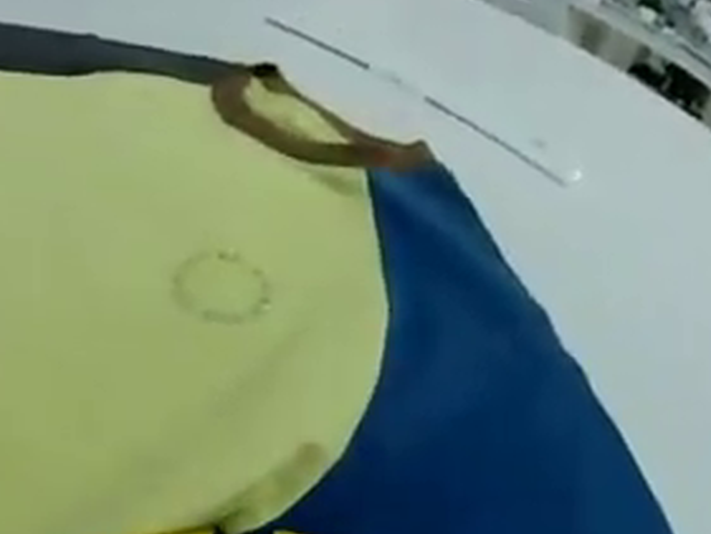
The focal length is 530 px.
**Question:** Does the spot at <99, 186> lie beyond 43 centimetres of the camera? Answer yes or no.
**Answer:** no

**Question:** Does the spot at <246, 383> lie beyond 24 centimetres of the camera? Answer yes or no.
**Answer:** no

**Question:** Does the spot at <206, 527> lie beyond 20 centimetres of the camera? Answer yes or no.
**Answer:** no

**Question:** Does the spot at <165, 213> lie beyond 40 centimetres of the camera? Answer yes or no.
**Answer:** no

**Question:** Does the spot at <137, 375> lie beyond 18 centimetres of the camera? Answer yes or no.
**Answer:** no

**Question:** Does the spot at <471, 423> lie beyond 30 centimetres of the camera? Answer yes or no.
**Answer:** no

